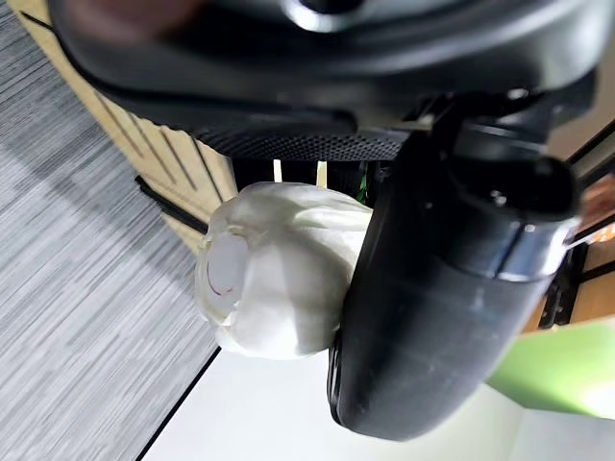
Which is nearer to the camera, would you say: pixel column 361, row 42 or pixel column 8, row 200? pixel column 361, row 42
When you look at this picture and think about how far things are from the camera, which would you say is nearer, pixel column 369, row 283 or pixel column 482, row 60? pixel column 482, row 60
I need to know which of pixel column 403, row 412 and pixel column 141, row 83 is farther from the camera. pixel column 403, row 412
Can you tell how far pixel column 167, row 113 is from the camera? around 6.1cm
how far is it pixel column 403, row 412 to pixel column 369, row 283 around 3.7cm
Estimate the true distance between pixel column 482, row 60 and pixel column 167, row 113. around 5.9cm
I'd like to know the distance between pixel column 361, row 42 and pixel column 8, row 200. around 102.1cm
